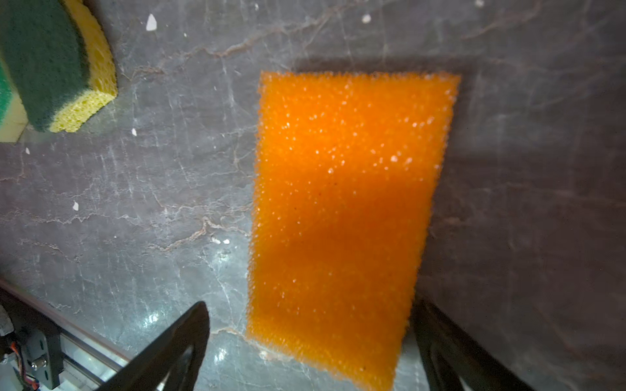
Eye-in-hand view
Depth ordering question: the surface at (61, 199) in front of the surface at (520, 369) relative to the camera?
No
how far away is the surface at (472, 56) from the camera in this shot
0.079m
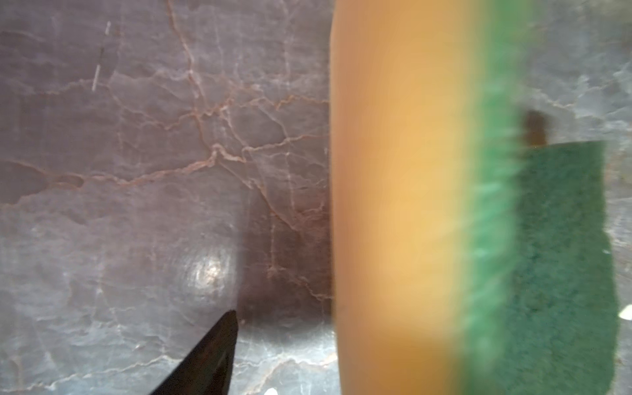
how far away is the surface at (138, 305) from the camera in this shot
0.098m
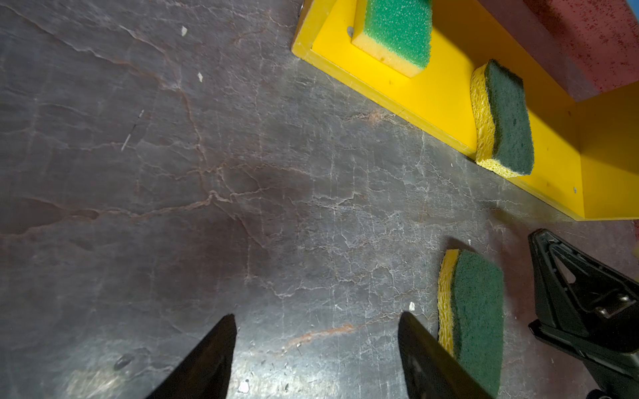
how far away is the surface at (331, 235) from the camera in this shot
0.173m
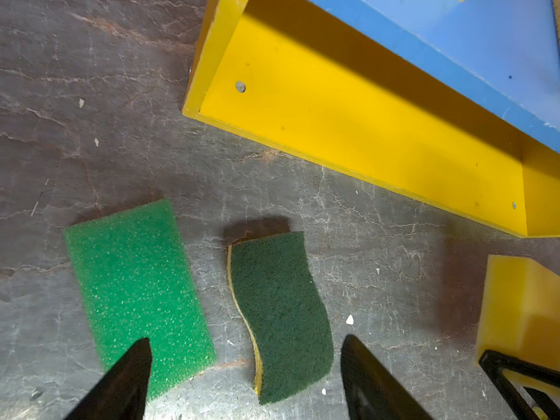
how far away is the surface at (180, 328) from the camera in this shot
0.175m
